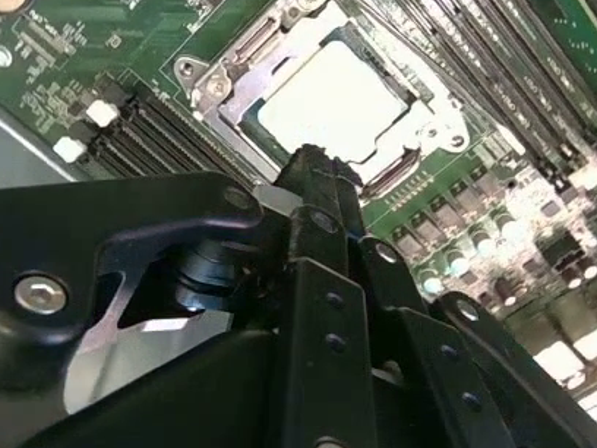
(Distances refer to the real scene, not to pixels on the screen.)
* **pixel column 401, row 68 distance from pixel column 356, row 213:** 3.8 inches
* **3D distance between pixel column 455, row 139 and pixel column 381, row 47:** 2.0 inches
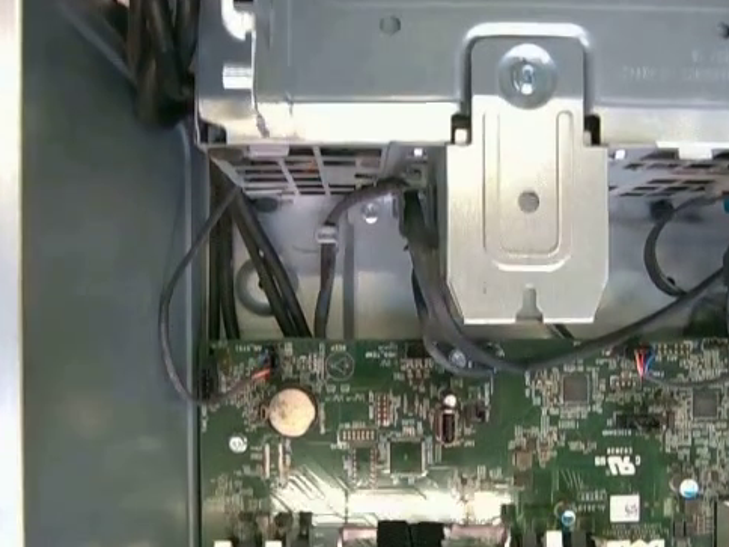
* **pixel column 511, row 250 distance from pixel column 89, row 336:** 4.6 inches
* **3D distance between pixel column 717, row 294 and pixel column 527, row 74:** 5.8 inches
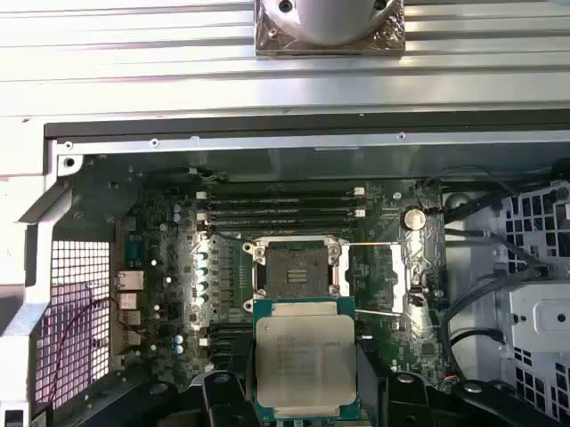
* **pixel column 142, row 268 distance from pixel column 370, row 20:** 12.8 inches
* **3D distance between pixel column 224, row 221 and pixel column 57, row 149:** 6.5 inches
